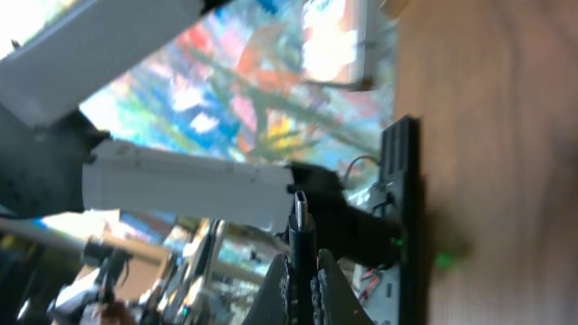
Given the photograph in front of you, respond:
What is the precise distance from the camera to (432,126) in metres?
0.458

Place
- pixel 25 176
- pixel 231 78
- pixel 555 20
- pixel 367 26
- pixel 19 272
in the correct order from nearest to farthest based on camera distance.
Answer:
pixel 367 26 < pixel 25 176 < pixel 555 20 < pixel 231 78 < pixel 19 272

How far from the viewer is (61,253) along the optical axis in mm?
4882

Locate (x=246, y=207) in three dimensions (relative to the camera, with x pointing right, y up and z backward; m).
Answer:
(-0.041, -0.044, -0.318)

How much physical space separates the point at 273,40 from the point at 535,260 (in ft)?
2.689

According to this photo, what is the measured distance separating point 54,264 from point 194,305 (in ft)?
15.466

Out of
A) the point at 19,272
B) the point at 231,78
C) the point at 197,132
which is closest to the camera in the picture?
the point at 231,78

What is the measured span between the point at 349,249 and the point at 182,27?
0.268m

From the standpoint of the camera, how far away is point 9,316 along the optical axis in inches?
171.53

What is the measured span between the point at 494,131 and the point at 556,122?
2.50 inches

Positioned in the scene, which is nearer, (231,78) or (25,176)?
(25,176)

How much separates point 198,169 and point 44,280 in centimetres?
578.5

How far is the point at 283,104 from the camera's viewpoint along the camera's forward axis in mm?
1128

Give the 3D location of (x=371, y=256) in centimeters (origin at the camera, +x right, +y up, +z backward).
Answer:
(9.3, -10.6, -36.3)

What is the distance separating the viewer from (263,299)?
0.226 ft

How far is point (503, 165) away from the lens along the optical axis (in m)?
0.325

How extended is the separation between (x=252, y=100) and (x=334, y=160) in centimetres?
41.9

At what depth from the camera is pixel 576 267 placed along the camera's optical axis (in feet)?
0.769

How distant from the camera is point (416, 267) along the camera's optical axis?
0.369 meters

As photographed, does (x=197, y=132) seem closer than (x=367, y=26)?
No

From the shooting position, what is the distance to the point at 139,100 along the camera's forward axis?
1312 millimetres

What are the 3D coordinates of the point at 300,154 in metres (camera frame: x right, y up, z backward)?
(0.049, 0.035, -1.353)

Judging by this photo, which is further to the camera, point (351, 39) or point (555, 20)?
point (555, 20)
